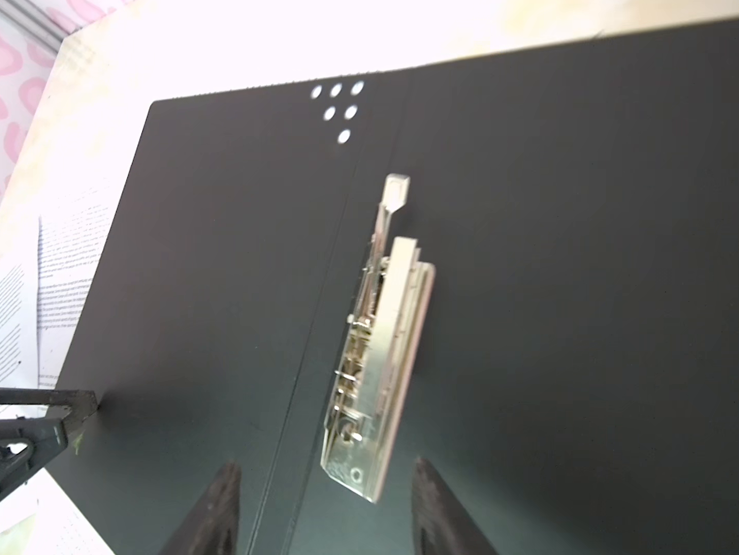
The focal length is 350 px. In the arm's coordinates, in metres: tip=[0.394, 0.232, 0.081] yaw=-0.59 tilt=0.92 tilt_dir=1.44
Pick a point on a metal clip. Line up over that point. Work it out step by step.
Metal clip: at (385, 320)
Going straight down, the gripper lands at: (394, 453)
Offset right in the picture ≈ 0.007 m (measured parallel to the ground, though from here the point appears left of the landing spot)
Offset up in the picture ≈ 0.049 m
Picture right, in the arm's axes = (cos(yaw), sin(yaw)) = (cos(-0.59), sin(-0.59)) = (0.831, -0.556)
Picture up, in the arm's axes = (-sin(yaw), cos(yaw)) = (0.556, 0.831)
Move = offset right · picture right + offset up · picture up = 0.007 · (0.831, -0.556) + 0.049 · (0.556, 0.831) = (0.033, 0.037) m
Target = tip + move = (0.394, 0.232) + (0.033, 0.037) = (0.427, 0.269) m
Distance to move = √(0.033² + 0.037²) = 0.050 m
Lined up before the move (within 0.02 m)? 0.050 ≥ 0.02, so no
